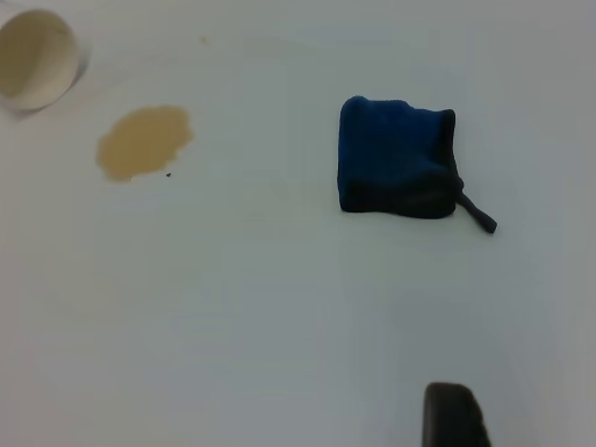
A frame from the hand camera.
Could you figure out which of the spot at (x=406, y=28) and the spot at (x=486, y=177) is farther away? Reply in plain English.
The farther one is the spot at (x=406, y=28).

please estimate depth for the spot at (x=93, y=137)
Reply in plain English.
Somewhere near 638 mm.

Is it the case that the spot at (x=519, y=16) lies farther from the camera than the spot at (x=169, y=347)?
yes

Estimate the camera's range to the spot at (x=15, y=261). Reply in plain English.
About 570 mm.

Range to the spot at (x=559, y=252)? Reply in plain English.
Maybe 536 mm.

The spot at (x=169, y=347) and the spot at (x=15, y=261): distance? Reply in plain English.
Best guess: 153 mm.

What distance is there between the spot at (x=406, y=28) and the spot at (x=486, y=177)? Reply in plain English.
Roughly 190 mm in a straight line.

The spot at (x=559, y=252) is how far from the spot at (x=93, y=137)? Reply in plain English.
406 mm or so.

